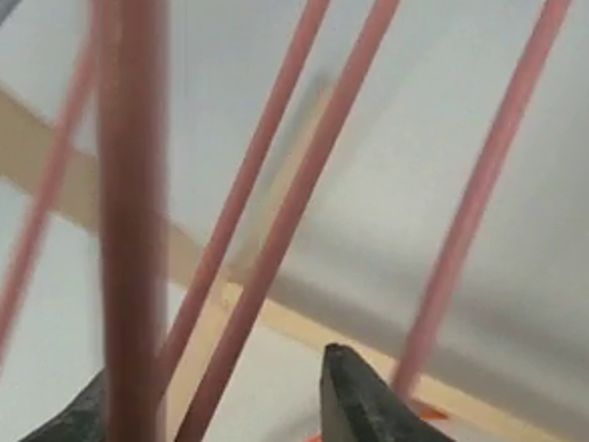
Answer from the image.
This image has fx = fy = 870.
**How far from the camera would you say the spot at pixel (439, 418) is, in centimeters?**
45.5

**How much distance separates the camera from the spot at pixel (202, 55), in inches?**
22.4

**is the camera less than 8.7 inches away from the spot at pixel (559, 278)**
nope

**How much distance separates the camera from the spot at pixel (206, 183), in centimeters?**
53.9

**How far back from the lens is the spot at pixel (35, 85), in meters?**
0.595

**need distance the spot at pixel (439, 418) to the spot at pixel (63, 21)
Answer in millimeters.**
373

